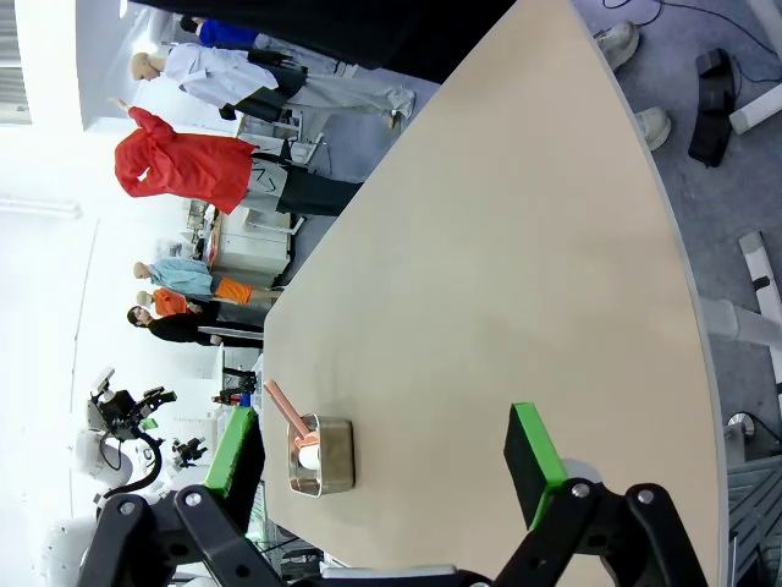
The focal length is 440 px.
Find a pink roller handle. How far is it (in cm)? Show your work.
Position in the image: (270, 384)
Edges: (267, 381), (305, 435)
Size in pixels = √((305 - 267)² + (435 - 381)²) = 66 px
True size ≈ 10.4 cm
Distance from the camera = focal length · true size / size in pixels = 440 · 10.4 / 66 = 69.3 cm
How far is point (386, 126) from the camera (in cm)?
272.9
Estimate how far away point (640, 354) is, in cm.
25.1
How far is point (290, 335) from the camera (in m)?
1.00
